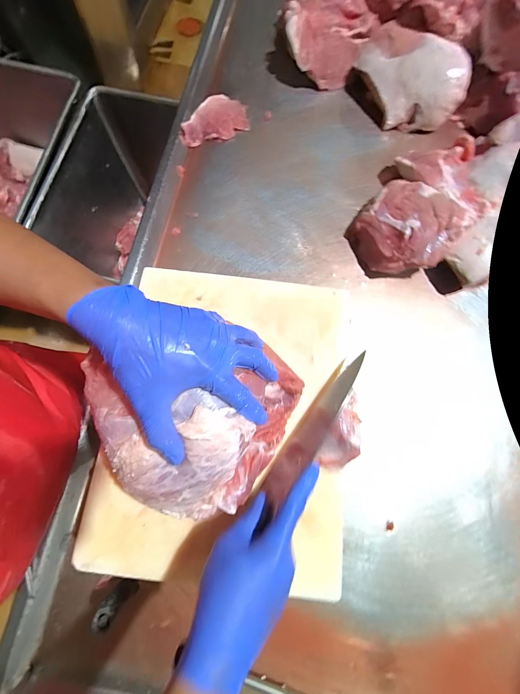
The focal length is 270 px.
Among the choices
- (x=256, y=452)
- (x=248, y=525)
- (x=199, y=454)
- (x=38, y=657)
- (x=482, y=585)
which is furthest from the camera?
(x=482, y=585)

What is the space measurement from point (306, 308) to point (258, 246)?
0.24m

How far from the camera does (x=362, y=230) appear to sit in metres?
0.54

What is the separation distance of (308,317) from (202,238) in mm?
320

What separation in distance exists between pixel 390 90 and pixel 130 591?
106.2 cm

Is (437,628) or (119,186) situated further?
(119,186)

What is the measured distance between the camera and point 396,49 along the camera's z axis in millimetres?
589

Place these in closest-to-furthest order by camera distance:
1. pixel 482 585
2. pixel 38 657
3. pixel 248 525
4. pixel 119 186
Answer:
pixel 248 525, pixel 38 657, pixel 482 585, pixel 119 186

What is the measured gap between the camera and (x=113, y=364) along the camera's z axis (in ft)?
0.69

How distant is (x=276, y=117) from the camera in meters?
0.64

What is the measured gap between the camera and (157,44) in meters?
1.61

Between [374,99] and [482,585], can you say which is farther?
[374,99]

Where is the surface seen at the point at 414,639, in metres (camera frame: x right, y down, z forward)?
(0.235, 0.445, 0.417)

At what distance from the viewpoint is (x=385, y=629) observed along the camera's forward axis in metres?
0.42

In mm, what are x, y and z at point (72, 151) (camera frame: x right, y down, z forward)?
(-559, -581, 817)

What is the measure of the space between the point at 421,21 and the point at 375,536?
3.276 ft

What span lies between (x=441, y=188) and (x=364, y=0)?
0.57 m

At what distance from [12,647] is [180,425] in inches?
18.35

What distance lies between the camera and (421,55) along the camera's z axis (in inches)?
22.25

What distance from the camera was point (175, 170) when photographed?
586 mm

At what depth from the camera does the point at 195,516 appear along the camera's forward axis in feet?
0.93

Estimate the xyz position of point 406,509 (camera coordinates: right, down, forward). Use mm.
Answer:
(250, 276, 467)
